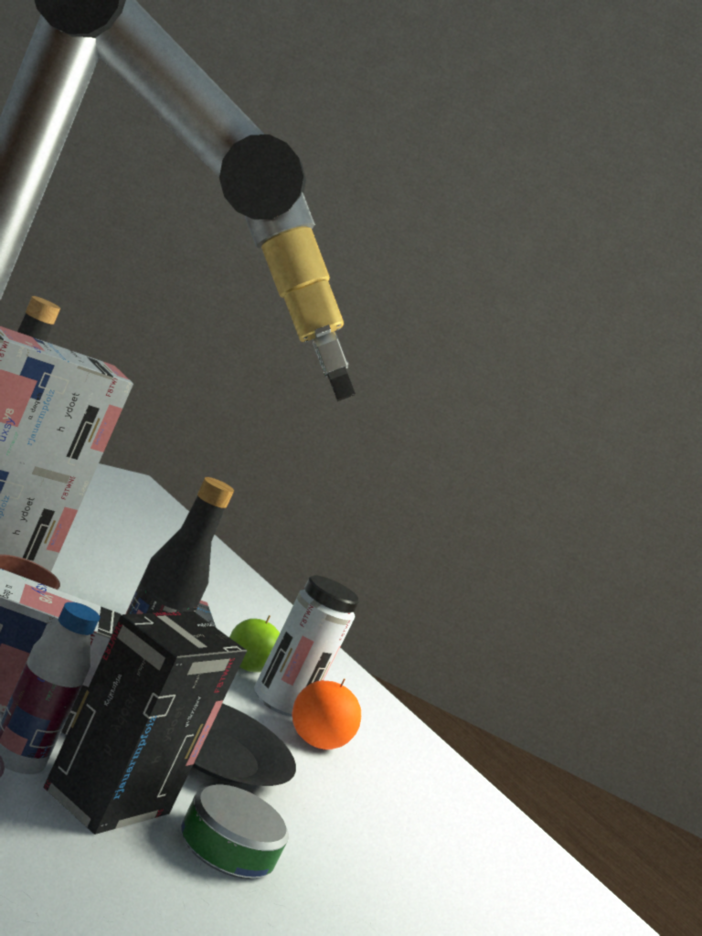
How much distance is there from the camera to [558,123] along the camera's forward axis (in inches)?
131.05

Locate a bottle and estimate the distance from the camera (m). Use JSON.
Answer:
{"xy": [47, 690], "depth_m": 0.940}

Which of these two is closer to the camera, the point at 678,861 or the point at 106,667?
the point at 106,667

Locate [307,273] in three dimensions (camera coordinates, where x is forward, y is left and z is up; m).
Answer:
(1.358, 0.049, 0.220)

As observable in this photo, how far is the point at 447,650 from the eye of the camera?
3563 mm

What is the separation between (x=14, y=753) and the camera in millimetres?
950

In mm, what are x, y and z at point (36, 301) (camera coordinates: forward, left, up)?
(1195, 314, 167)

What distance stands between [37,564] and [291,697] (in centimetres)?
31.8

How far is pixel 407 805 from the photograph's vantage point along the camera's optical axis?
1.225 m

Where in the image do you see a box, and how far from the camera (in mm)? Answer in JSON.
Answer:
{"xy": [143, 718], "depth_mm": 903}

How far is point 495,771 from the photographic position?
330.8 cm

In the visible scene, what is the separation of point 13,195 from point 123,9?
23.2 cm

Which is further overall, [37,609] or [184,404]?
[184,404]

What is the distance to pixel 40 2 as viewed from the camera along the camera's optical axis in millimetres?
1255

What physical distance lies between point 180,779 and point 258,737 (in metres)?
0.204

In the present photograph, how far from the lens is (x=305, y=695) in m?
1.247

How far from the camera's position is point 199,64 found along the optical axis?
134.77 inches

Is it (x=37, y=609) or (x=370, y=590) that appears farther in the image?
(x=370, y=590)

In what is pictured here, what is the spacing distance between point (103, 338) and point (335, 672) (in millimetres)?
2272
